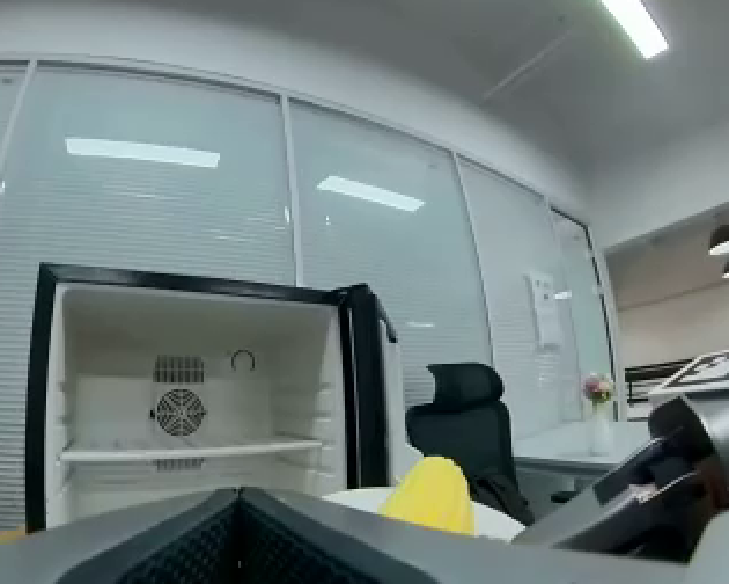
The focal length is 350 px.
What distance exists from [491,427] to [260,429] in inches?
39.83

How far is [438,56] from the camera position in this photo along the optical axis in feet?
8.08

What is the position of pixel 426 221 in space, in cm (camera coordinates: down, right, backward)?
(-33.7, 30.5, -174.9)

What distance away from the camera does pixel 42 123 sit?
0.78 m

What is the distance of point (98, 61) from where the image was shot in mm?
942

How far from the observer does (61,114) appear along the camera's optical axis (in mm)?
831

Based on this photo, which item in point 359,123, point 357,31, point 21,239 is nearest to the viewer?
point 21,239

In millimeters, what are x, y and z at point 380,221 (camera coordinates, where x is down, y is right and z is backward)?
(-304, 75, -1551)

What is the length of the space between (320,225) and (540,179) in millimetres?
2334

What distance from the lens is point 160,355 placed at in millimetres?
485

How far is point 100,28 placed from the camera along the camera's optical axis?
100.3 centimetres

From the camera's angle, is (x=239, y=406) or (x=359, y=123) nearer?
(x=239, y=406)

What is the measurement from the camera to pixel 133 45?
42.27 inches

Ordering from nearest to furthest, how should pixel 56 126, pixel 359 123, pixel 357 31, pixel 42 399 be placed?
pixel 42 399 → pixel 56 126 → pixel 359 123 → pixel 357 31

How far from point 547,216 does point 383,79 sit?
1.64m

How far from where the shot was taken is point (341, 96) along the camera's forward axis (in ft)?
5.50

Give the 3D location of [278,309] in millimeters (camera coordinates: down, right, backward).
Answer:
(22, -109, -445)

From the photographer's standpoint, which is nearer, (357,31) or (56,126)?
(56,126)

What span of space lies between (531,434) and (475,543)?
2162 millimetres

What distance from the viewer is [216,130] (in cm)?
118.8

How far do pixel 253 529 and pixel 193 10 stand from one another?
203.2cm

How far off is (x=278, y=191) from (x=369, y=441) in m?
1.06
